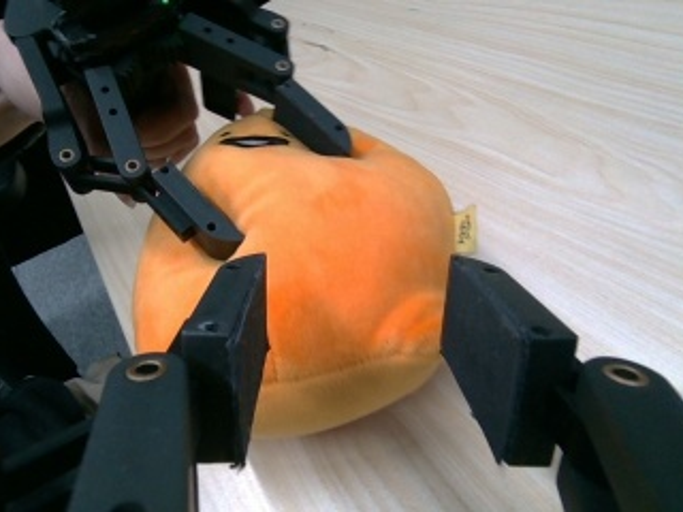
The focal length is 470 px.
Let me know the depth of the spot at <284, 310>. (Unit: inches) Number only.
Answer: 5.5
please estimate depth for the spot at <274, 154>
(Unit: inches) Number only.
Answer: 6.6
Find the distance between the spot at <581, 295> and the camera. (Unit: inches) Number only.
Answer: 7.7
Estimate how far from the lens the spot at <118, 378> is. (Unit: inches) Number only.
Answer: 2.5
Let me know the depth of the spot at <368, 186>. (Unit: inches) Number only.
Answer: 6.1
Give me the direct distance from the spot at <261, 126> to the spot at <581, 295>. (Unit: inches) Number only.
Answer: 5.9
